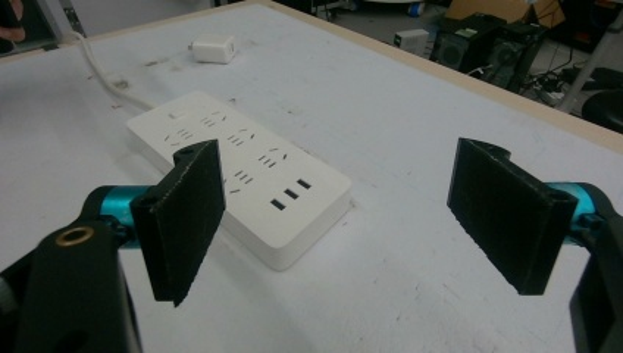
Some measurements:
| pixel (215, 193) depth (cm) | 11.0 |
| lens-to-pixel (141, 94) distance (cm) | 39.5 |
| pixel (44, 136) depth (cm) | 33.5 |
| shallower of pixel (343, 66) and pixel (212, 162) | pixel (212, 162) |
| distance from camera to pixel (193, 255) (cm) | 8.9 |
